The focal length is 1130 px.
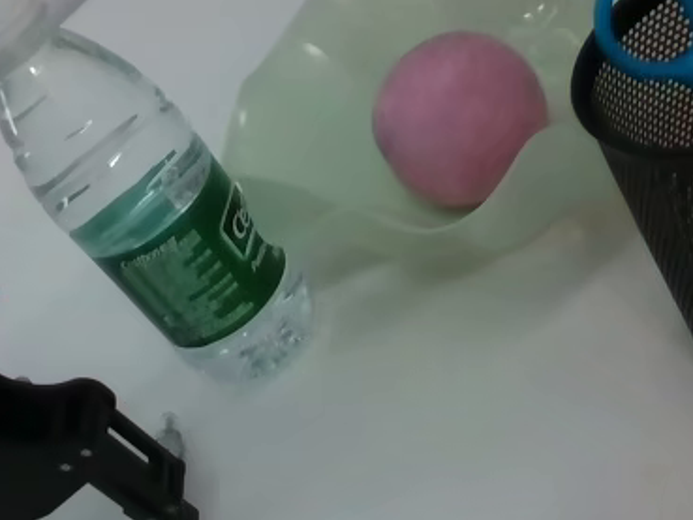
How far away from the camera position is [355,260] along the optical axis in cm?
47.0

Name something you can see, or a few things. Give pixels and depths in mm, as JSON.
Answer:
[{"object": "pink peach", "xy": [459, 115], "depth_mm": 415}]

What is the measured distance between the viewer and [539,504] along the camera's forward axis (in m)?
0.34

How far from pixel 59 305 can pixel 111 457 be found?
23.1 centimetres

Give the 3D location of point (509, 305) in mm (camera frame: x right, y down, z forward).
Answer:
(58, 16, 406)

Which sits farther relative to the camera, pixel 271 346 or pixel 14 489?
pixel 271 346

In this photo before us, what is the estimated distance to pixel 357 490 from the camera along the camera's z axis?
1.247 ft

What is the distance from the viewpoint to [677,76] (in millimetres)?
298

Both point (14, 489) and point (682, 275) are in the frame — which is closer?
point (682, 275)

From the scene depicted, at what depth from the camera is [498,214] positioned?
379 mm

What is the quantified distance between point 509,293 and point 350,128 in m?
0.13

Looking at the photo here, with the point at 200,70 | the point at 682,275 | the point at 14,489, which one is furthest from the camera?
the point at 200,70

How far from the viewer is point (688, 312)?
322 millimetres

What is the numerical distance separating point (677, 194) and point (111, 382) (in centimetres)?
29.8

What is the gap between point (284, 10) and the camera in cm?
67.1

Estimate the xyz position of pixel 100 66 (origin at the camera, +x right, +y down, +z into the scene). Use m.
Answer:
(-0.083, -0.065, 0.385)

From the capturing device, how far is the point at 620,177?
0.29 metres

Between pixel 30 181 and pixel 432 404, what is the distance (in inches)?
6.28
